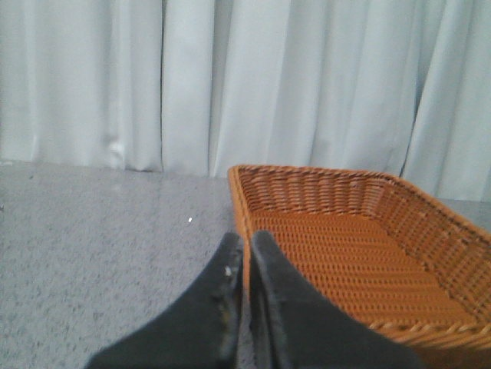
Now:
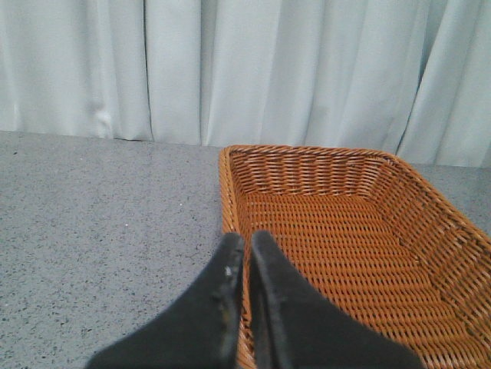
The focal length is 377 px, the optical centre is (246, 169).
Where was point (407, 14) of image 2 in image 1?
[399, 54]
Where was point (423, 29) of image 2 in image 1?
[414, 67]
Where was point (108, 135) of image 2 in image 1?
[120, 166]
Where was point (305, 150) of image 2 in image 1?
[310, 170]
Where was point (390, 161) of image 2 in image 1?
[391, 181]
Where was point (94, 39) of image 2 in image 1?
[114, 75]
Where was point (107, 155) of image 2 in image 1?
[118, 181]
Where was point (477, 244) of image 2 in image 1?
[481, 240]
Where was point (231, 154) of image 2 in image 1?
[239, 172]
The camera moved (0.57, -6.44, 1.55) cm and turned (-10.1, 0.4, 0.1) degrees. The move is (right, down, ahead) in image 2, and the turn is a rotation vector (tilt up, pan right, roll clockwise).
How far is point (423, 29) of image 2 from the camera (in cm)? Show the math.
Match in image 1: (414, 67)
Lens distortion: small
Without the rotation = (414, 67) rotated by (10.1, -0.4, -0.1) degrees = (422, -9)
Disparity in y = -9 − 29 = -38 px
Pixels from centre = -9 − 169 = -178 px
Depth = (focal length × move down − pixels from centre × move ahead) / disparity = (377 × (-6.44) − (-178) × 1.55) / (-38) = (-2427.88 − (-275.9)) / (-38) = -2151.98 / (-38) = 56.6 cm
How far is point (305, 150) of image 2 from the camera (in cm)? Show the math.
Match in image 1: (310, 170)
Lens distortion: small
Without the rotation = (310, 170) rotated by (10.1, -0.4, -0.1) degrees = (308, 103)
Disparity in y = 103 − 150 = -47 px
Pixels from centre = 103 − 169 = -66 px
Depth = (focal length × move down − pixels from centre × move ahead) / disparity = (377 × (-6.44) − (-66) × 1.55) / (-47) = (-2427.88 − (-102.3)) / (-47) = -2325.58 / (-47) = 49.5 cm
